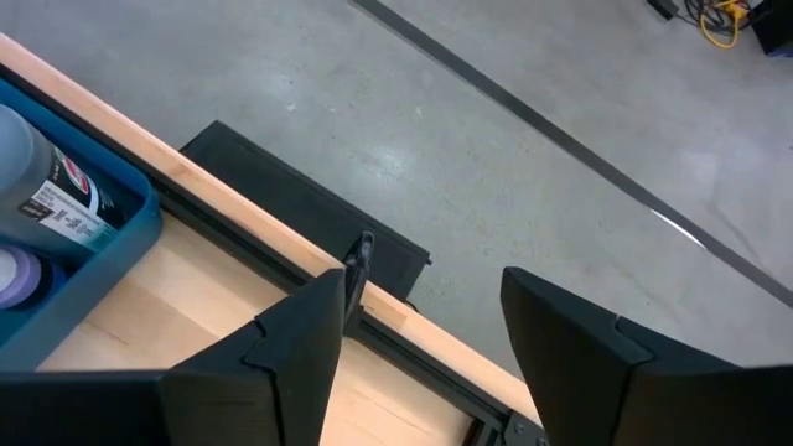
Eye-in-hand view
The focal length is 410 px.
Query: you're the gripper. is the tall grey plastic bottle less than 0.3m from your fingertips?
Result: yes
